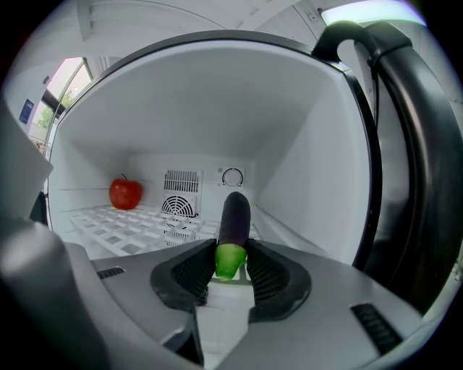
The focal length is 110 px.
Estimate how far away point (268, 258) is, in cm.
7.1
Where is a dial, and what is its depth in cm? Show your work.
Position in the image: (233, 177)
Edges: (222, 177), (242, 177)
Size in pixels = 242 - 222 = 20 px
Real size ≈ 4.5 cm
Depth = focal length * real size / size in pixels = 110 * 4.5 / 20 = 24.8 cm
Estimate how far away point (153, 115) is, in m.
0.09
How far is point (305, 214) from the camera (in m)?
0.07
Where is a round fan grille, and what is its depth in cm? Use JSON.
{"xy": [179, 208], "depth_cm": 23.0}
